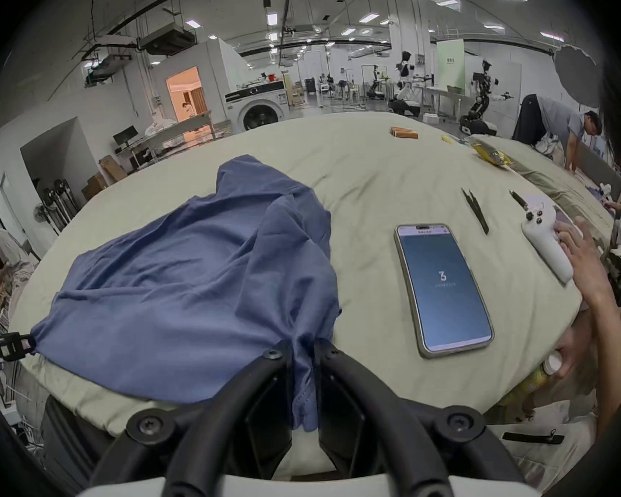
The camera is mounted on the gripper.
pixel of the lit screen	(442,290)
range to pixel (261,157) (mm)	507
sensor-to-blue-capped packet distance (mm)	not visible
